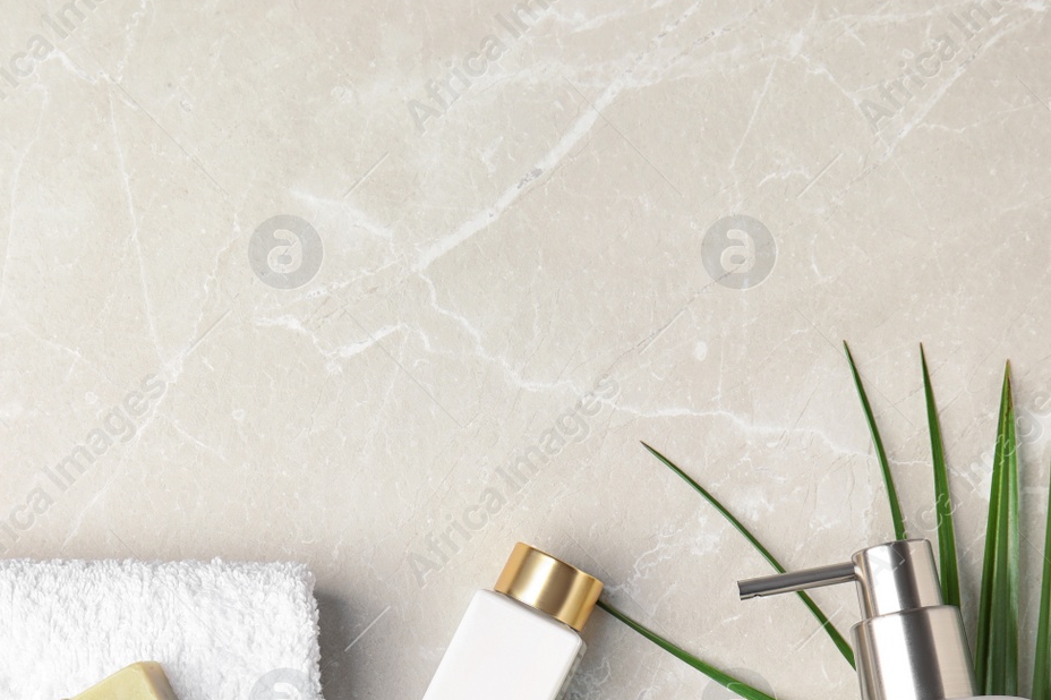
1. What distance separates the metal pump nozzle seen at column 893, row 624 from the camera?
0.412 meters
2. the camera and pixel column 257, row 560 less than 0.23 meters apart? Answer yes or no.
no
